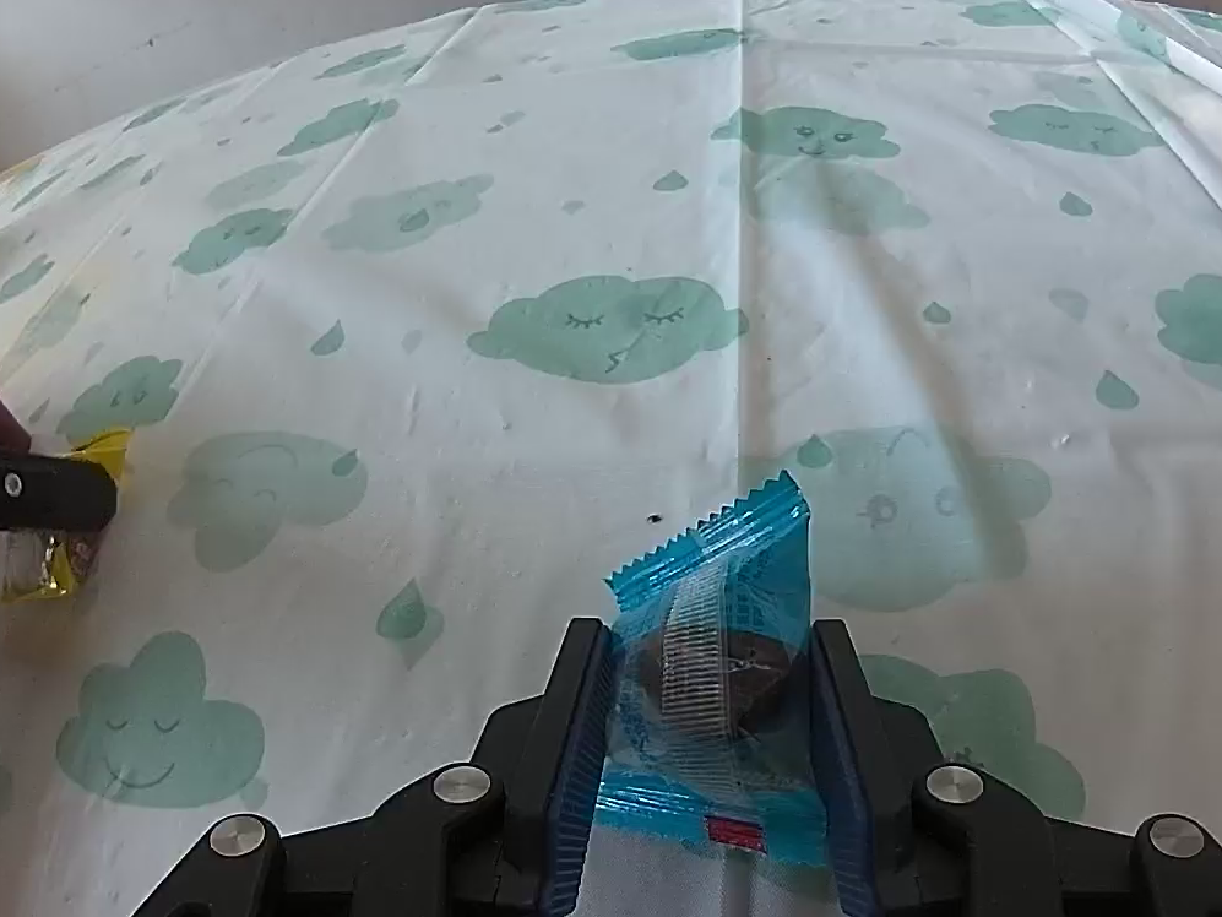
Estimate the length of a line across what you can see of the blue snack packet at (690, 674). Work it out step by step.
Real size ≈ 2.6 cm
Opposite edges: (618, 678), (801, 669)
Size in pixels = √((801 − 618)² + (678 − 669)²) = 183 px
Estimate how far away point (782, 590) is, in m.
0.111
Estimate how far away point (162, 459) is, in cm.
18.5
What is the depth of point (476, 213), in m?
0.244
